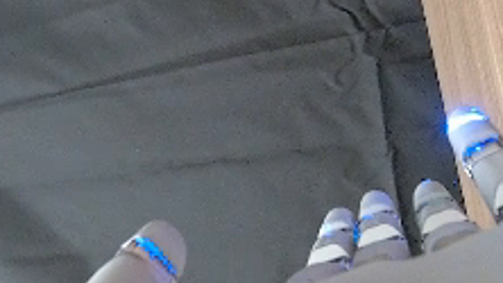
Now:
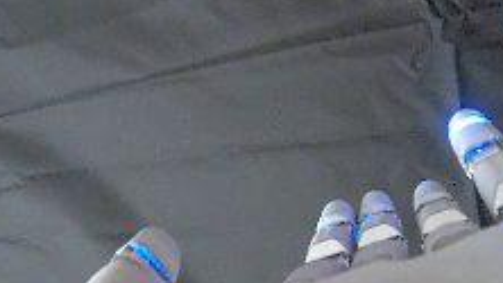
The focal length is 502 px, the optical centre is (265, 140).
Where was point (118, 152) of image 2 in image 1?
[35, 171]
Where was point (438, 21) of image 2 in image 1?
[360, 35]
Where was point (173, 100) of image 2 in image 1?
[93, 115]
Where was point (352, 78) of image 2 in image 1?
[277, 92]
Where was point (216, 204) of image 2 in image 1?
[139, 224]
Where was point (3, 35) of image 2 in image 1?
out of view
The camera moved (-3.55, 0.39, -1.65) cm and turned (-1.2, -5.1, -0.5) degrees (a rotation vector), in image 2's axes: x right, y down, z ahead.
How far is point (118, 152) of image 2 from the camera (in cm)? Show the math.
In image 1: (35, 171)
Lens distortion: small
Corrected for the turn = (35, 171) rotated by (1.2, 5.1, 0.5) degrees = (87, 158)
Shift in x = 87 − 118 = -31 px
Pixels from centre = 87 − 265 = -178 px
Depth = (focal length × move right − pixels from centre × move ahead) ÷ shift = (502 × (-3.55) − (-178) × (-1.65)) ÷ (-31) = (-1782.1 − 293.7) ÷ (-31) = -2075.8 ÷ (-31) = 67.0 cm
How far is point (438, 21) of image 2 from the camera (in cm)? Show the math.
In image 1: (360, 35)
Lens distortion: small, but non-square pixels can throw off triangulation
Depth by eye ≈ 54.8 cm
